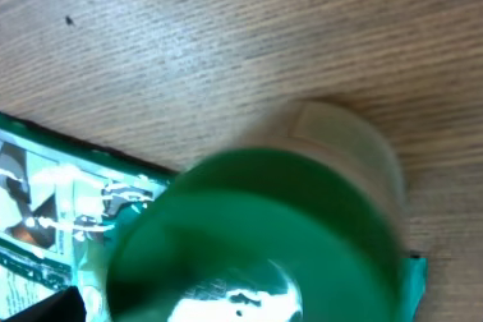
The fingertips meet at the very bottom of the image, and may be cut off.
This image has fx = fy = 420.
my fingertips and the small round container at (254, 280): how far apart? approximately 19 mm
